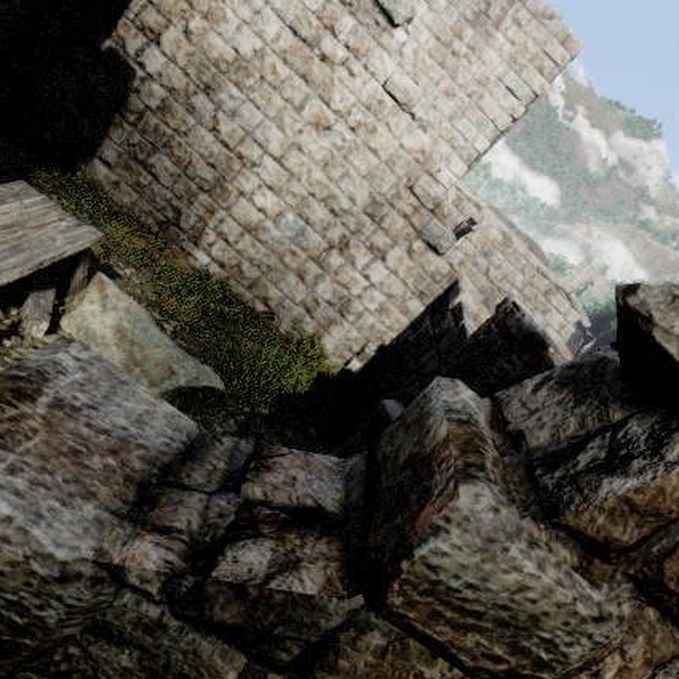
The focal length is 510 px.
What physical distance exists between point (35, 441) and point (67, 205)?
8.52 meters

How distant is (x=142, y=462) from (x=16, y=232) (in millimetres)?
5521

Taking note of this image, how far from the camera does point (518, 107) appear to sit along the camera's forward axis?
518 inches

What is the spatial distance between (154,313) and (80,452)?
6.79 m

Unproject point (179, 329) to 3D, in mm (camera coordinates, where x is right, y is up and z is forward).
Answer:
(-2523, 179, 8426)

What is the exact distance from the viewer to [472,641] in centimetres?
149

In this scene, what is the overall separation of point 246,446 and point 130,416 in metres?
0.46

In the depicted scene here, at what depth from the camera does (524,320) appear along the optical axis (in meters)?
5.71

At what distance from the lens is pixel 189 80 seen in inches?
374

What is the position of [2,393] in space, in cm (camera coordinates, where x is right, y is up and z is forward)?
(-103, -16, 168)

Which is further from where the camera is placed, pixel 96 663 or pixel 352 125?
pixel 352 125

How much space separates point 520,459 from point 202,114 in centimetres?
982

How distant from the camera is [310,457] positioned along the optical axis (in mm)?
2159

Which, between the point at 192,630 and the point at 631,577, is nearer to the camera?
the point at 631,577

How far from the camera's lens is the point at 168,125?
9.82 m

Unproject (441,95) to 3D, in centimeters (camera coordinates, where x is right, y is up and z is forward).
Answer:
(282, 672, 1351)

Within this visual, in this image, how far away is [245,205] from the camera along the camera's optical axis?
10.2 m

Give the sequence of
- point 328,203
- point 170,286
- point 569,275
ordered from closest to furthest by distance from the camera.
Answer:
point 170,286
point 328,203
point 569,275

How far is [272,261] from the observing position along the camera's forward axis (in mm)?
10581

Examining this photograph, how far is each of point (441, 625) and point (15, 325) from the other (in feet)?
20.4

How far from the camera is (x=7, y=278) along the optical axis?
18.6 ft

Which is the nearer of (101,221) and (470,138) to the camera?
(101,221)

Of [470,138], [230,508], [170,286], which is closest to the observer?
[230,508]
